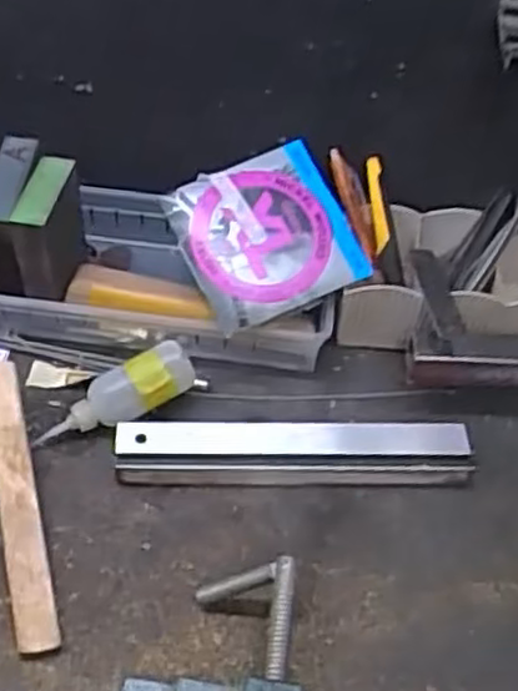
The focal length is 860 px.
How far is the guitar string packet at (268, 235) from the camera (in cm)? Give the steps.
Edge pixels: (190, 271), (340, 205)
Actual size ≈ 11.2 cm
Size in the image = sqrt((340 - 190)^2 + (271 - 205)^2) = 164 px
Distance = focal length * actual size / size in the image = 860 * 11.2 / 164 = 58.7 cm
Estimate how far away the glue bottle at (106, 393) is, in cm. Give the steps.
Edge pixels: (34, 444), (191, 358)
Actual size ≈ 12.2 cm
Size in the image = sqrt((191 - 34)^2 + (444 - 358)^2) = 179 px
Distance = focal length * actual size / size in the image = 860 * 12.2 / 179 = 58.6 cm
